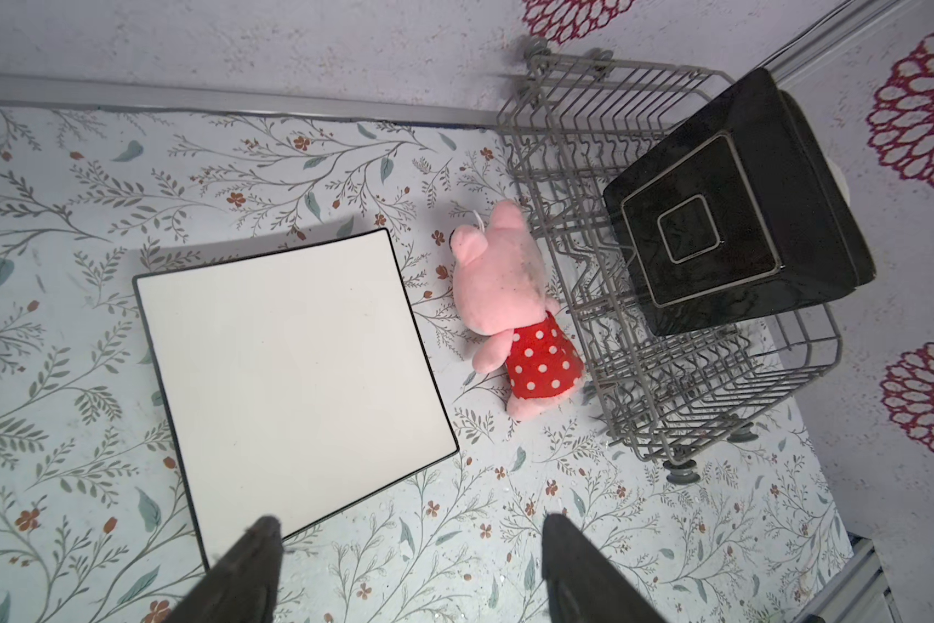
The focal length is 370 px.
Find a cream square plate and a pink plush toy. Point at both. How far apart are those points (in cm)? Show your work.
Cream square plate: at (307, 414), depth ≈ 30.5 cm
Pink plush toy: at (504, 305), depth ≈ 35.2 cm
Gap across the image ≈ 19.5 cm
Depth gap = 35.2 - 30.5 = 4.7 cm
Distance = sqrt(gap across the image^2 + depth gap^2) = sqrt(19.5^2 + 4.7^2) = 20.1 cm
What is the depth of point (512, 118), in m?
0.514
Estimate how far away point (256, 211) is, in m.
0.358
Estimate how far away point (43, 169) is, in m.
0.302
